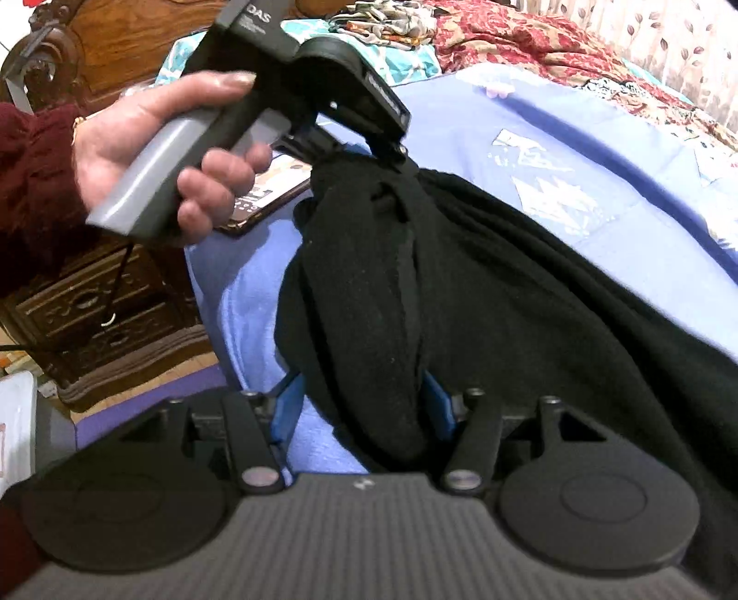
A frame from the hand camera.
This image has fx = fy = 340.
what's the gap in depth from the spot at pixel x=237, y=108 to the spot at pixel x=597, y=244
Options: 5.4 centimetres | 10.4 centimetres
10.4 centimetres
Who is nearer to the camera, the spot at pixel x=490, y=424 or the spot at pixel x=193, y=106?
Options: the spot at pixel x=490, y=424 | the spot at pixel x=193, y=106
the spot at pixel x=490, y=424
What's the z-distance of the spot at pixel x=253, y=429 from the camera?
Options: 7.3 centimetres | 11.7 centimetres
7.3 centimetres
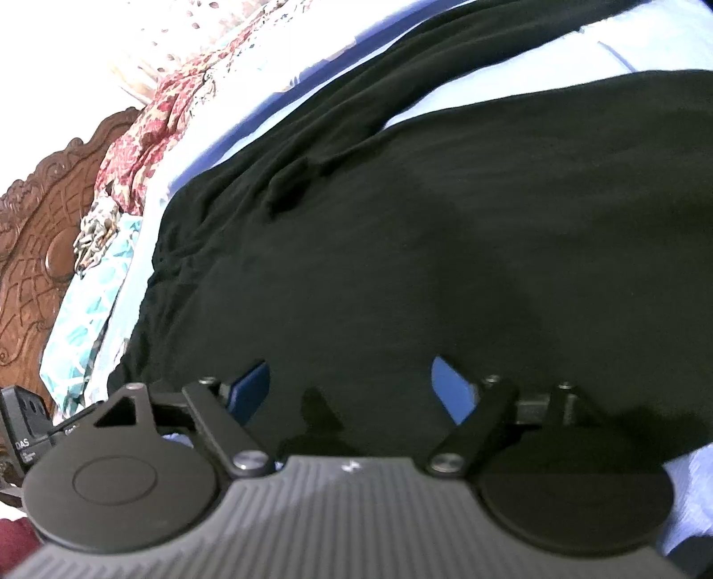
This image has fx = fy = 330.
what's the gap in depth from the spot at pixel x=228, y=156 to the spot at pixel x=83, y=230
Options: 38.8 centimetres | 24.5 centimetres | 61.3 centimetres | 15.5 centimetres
15.5 centimetres
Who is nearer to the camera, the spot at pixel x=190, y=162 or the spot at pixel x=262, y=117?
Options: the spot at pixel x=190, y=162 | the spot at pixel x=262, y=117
the spot at pixel x=262, y=117
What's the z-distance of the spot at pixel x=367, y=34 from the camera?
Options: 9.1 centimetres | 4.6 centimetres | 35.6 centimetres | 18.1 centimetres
35.6 centimetres
